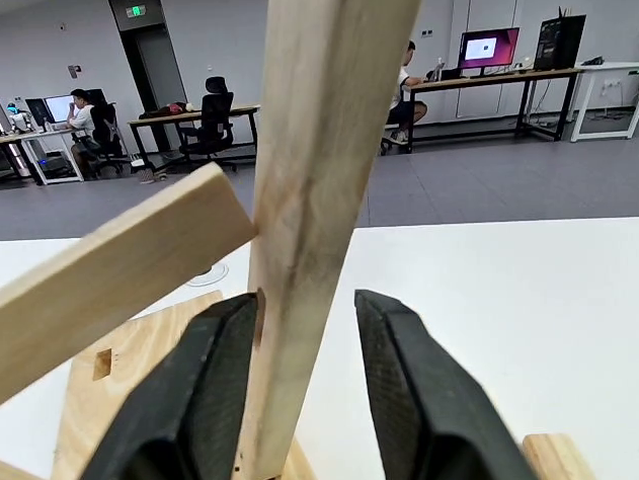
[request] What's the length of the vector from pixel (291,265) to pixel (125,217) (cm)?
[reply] Roughly 4.8 cm.
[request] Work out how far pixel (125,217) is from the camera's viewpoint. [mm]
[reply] Roughly 86 mm.
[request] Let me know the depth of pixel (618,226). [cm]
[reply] Roughly 37.9 cm.
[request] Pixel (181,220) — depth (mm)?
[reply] Roughly 89 mm.
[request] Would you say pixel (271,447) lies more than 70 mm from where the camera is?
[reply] Yes.
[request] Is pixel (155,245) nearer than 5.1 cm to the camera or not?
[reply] No.
